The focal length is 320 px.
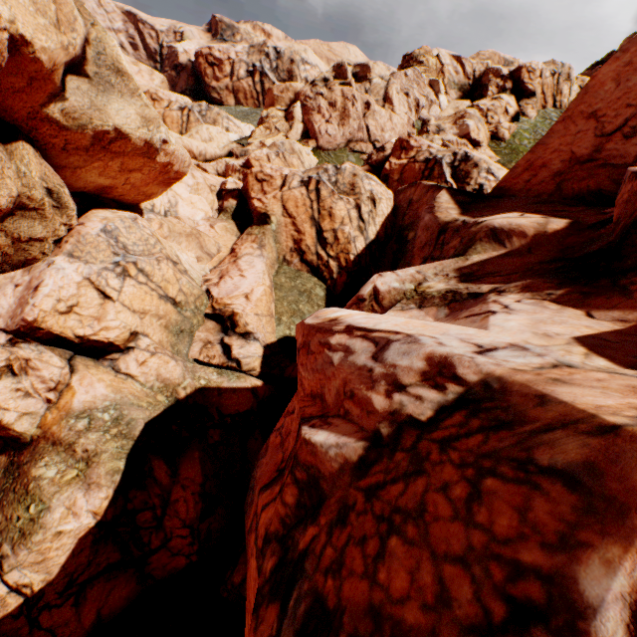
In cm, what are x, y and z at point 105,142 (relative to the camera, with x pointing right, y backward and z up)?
(-863, -1287, 710)

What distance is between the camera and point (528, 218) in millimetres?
14656

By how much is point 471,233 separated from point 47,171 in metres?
18.2

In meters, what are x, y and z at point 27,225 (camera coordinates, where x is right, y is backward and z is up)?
(-11.28, -12.34, 3.60)

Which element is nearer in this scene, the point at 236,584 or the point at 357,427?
the point at 357,427

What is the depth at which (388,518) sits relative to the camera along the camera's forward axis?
12.9 feet

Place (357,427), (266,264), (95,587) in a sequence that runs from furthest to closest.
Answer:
1. (266,264)
2. (95,587)
3. (357,427)

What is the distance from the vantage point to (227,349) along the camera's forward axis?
1680 centimetres

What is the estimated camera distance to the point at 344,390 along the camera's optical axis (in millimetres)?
6566

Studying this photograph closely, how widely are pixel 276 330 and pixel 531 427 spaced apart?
1647 cm

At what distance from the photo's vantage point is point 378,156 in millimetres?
32750

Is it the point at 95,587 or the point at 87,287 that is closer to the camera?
the point at 95,587

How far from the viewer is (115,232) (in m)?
14.3

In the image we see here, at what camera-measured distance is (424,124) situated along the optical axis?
41281 millimetres

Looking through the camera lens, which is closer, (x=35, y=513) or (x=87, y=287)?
(x=35, y=513)

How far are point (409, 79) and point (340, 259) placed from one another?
32.3 meters

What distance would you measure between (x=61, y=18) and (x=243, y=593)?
61.3 ft

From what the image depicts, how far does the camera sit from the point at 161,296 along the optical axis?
49.4 feet

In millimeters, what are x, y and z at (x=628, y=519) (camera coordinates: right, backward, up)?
(2297, -2359, -1486)

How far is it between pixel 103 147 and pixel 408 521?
16.5 meters

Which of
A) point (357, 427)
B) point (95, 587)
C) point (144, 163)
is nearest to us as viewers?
point (357, 427)

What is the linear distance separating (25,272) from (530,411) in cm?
1739

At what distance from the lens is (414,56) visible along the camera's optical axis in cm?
4481
